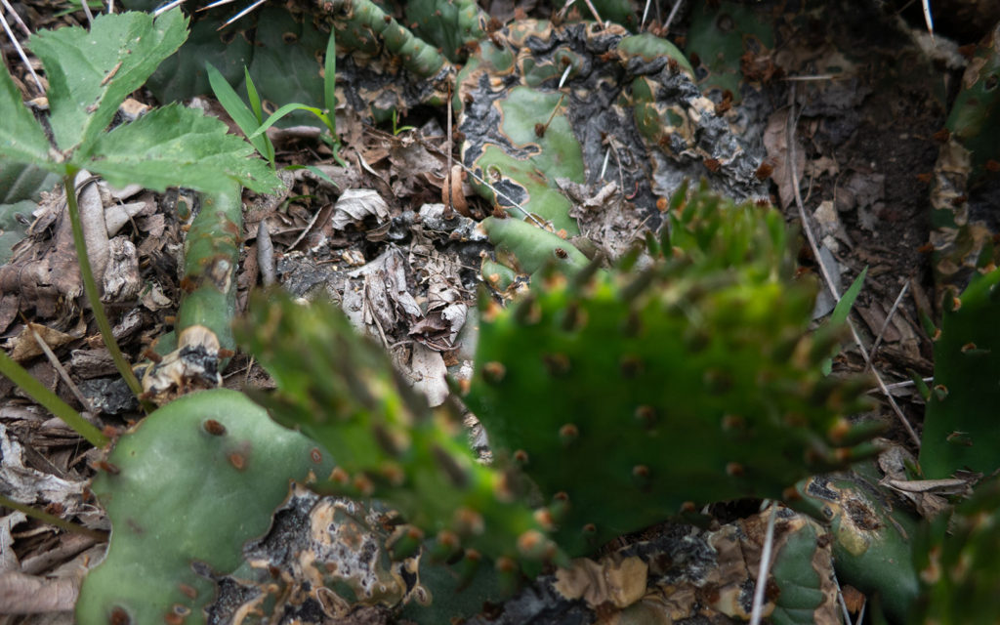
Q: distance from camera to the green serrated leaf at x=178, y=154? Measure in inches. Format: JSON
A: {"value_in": 7.8}
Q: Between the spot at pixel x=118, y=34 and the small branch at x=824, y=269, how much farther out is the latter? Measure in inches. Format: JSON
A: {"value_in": 3.7}
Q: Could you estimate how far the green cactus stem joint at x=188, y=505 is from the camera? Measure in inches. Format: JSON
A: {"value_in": 7.1}
